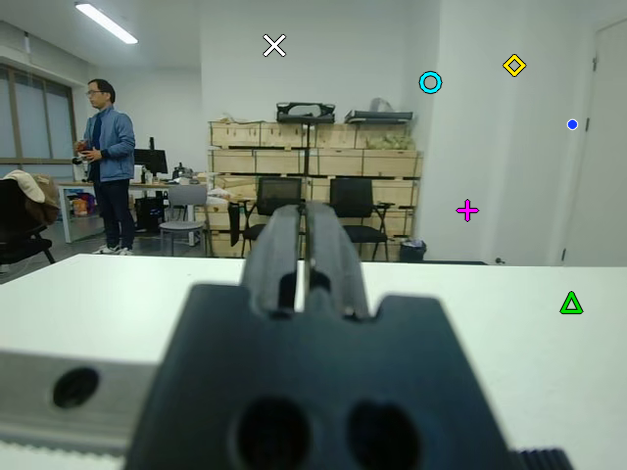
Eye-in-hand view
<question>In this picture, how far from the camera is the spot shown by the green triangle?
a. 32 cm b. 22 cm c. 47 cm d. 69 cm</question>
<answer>c. 47 cm</answer>
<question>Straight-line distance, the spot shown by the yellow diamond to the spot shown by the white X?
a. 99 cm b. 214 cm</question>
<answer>b. 214 cm</answer>
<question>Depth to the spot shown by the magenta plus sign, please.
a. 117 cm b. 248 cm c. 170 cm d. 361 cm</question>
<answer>b. 248 cm</answer>
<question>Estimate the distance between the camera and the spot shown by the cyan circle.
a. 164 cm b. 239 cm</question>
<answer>b. 239 cm</answer>
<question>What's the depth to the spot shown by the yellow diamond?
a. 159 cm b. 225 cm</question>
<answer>b. 225 cm</answer>
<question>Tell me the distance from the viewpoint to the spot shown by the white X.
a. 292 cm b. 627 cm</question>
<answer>a. 292 cm</answer>
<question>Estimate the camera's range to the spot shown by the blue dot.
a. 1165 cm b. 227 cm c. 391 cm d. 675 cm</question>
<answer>b. 227 cm</answer>
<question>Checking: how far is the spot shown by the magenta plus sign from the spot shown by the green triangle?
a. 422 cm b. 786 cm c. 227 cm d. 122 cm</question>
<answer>c. 227 cm</answer>
